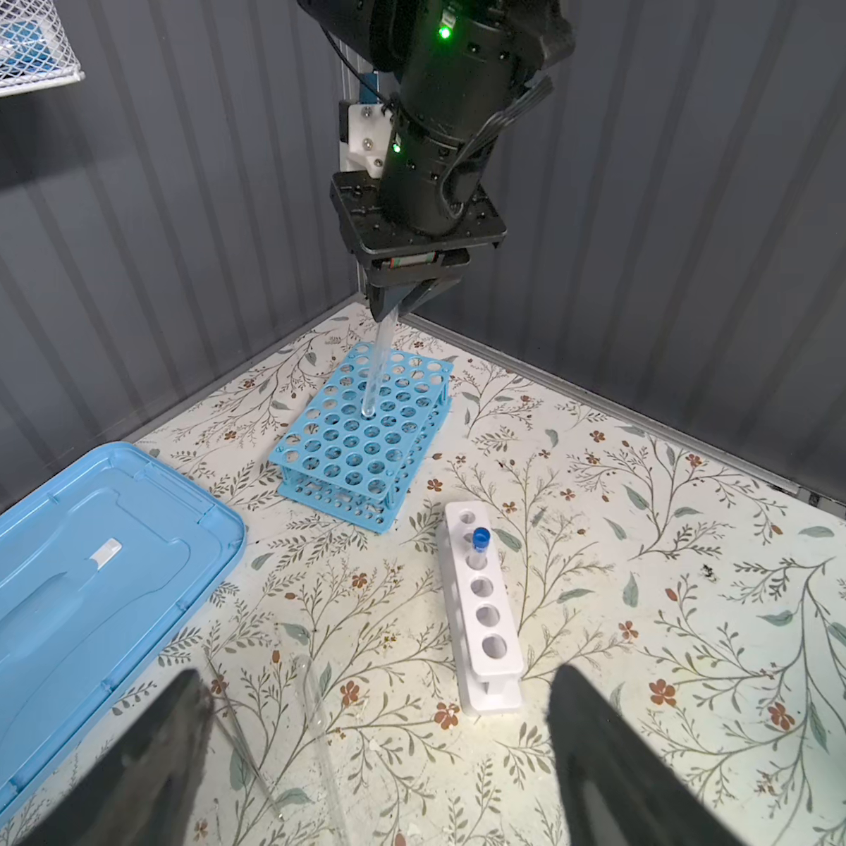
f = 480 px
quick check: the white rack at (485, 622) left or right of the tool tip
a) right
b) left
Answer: a) right
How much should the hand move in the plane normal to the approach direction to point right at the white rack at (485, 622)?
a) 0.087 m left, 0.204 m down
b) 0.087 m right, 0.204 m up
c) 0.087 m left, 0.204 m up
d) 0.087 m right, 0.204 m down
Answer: d) 0.087 m right, 0.204 m down
